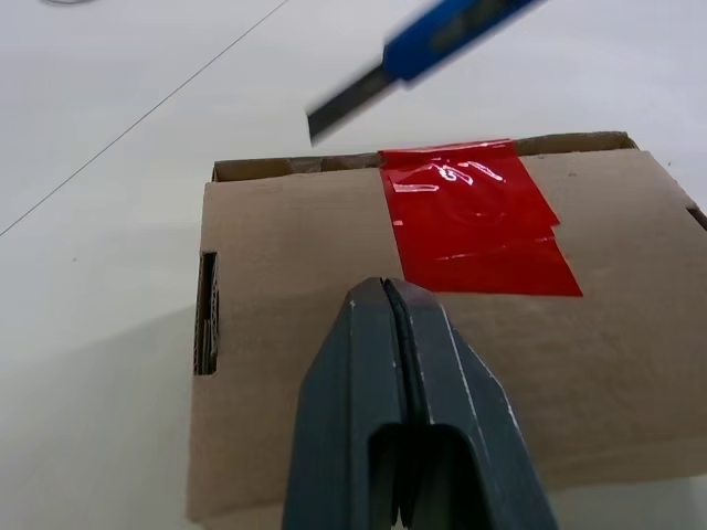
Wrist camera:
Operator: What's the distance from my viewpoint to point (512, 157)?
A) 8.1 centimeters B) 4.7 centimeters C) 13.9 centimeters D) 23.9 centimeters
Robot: C) 13.9 centimeters
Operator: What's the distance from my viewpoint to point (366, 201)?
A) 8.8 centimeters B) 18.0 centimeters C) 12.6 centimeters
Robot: C) 12.6 centimeters
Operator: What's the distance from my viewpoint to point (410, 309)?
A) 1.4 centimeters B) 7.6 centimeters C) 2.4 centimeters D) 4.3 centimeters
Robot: B) 7.6 centimeters
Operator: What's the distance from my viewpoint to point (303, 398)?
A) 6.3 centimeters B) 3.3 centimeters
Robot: A) 6.3 centimeters
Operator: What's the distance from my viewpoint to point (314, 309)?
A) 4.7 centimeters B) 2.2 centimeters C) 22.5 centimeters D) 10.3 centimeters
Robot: D) 10.3 centimeters
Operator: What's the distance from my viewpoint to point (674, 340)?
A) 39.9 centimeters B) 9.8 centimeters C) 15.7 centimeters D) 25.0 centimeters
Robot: B) 9.8 centimeters
